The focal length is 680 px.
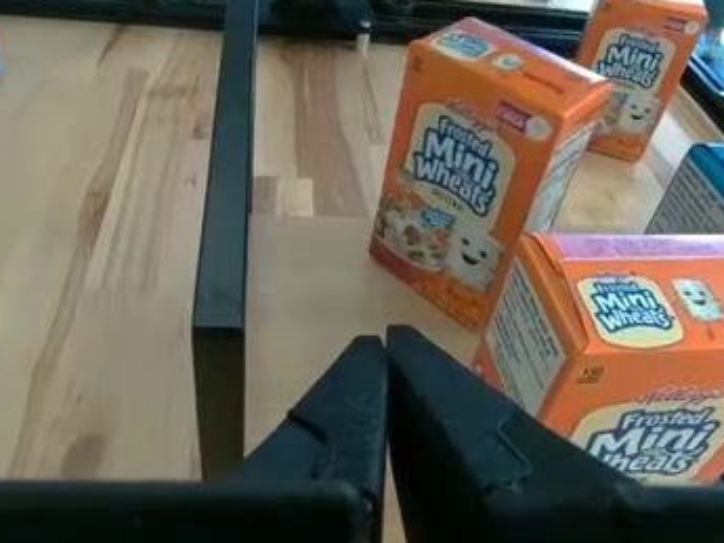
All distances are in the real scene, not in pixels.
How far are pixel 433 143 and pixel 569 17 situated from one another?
49.7 cm

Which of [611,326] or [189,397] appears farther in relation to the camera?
[189,397]

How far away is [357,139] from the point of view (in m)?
0.519

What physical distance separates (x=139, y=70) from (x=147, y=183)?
0.157 m

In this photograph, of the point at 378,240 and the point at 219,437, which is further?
the point at 378,240

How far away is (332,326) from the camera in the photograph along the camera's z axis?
1.063ft

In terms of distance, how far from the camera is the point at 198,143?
0.489 meters

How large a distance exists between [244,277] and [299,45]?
51.8 cm

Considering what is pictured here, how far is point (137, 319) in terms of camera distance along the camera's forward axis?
36.4 cm

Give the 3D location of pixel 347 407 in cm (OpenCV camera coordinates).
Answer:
(-0.2, 1.5, 7.6)

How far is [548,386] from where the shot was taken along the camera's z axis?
0.593 ft

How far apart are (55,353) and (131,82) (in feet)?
0.914

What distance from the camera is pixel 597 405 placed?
183mm

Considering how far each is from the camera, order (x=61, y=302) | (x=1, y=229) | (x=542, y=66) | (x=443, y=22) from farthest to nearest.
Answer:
(x=443, y=22), (x=1, y=229), (x=61, y=302), (x=542, y=66)

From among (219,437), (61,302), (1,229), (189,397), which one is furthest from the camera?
(1,229)

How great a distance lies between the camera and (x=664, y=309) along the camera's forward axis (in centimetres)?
17.8

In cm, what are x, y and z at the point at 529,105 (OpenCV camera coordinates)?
(6.5, -6.5, 26.8)

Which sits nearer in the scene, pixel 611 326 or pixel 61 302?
pixel 611 326

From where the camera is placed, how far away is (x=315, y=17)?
0.619 m

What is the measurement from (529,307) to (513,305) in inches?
0.42

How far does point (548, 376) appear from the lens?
7.10 inches

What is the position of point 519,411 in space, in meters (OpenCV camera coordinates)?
(0.017, 0.015, 0.077)

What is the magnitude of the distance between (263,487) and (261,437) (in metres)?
0.248
